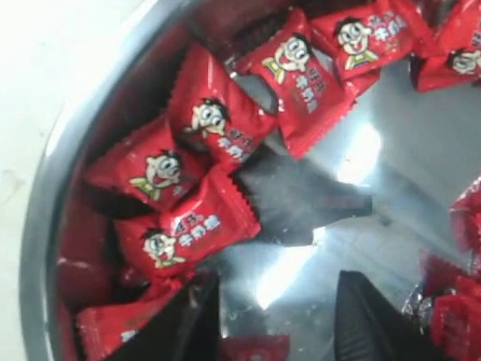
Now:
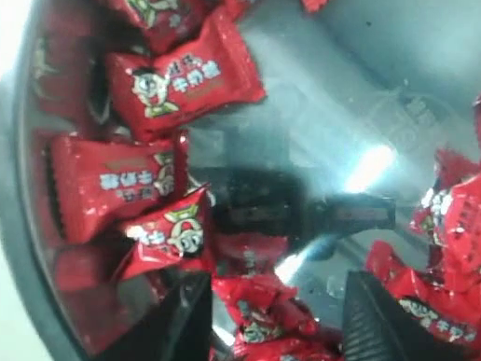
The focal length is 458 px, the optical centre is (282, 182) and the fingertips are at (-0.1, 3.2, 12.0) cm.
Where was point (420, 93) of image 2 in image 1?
[403, 212]
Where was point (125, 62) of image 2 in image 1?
[134, 227]
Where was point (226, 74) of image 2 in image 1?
[226, 221]
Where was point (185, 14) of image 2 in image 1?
[186, 182]
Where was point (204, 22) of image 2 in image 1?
[203, 180]
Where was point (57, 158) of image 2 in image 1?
[84, 328]
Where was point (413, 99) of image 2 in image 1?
[397, 218]
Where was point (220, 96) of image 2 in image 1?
[221, 240]
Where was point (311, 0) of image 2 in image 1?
[296, 151]
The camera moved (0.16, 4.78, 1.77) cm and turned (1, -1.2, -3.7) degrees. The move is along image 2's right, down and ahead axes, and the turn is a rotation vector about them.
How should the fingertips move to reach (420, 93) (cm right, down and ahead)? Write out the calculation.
Match in image 1: (403, 212)
Lens distortion: small
Without the rotation = (403, 212) rotated by (-1, 1.2, 3.7) degrees = (411, 228)
Parallax in y = 228 - 93 = 135 px
Pixels from centre = 228 - 182 = 46 px
Depth = (focal length * move down - pixels from centre * move ahead) / parallax = (458 * 4.78 - 46 * 1.77) / 135 = (2189.24 - 81.42) / 135 = 2107.82 / 135 = 15.6 cm
Right of the camera = (x - centre x) * depth / focal length = (420 - 282) * 15.6 / 458 = 4.7 cm
Down from the camera = (y - centre y) * depth / focal length = (93 - 182) * 15.6 / 458 = -3.0 cm
Offset = (right, down, depth) - fingertips = (4.7, -3.0, 15.6) - (-0.1, 3.2, 12.0) = (4.8, -6.2, 3.6) cm
Between the fingers? no
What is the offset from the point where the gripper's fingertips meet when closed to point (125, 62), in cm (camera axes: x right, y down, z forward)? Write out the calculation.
Match in image 1: (134, 227)
Lens distortion: small
Without the rotation = (134, 227) rotated by (-1, 1.2, 3.7) degrees = (141, 225)
Parallax in y = 225 - 62 = 163 px
Pixels from centre = 225 - 182 = 43 px
Depth = (focal length * move down - pixels from centre * move ahead) / parallax = (458 * 4.78 - 43 * 1.77) / 163 = (2189.24 - 76.11) / 163 = 2113.13 / 163 = 13.0 cm
Right of the camera = (x - centre x) * depth / focal length = (125 - 282) * 13.0 / 458 = -4.5 cm
Down from the camera = (y - centre y) * depth / focal length = (62 - 182) * 13.0 / 458 = -3.4 cm
Offset = (right, down, depth) - fingertips = (-4.5, -3.4, 13.0) - (-0.1, 3.2, 12.0) = (-4.4, -6.6, 1.0) cm
Between the fingers? no
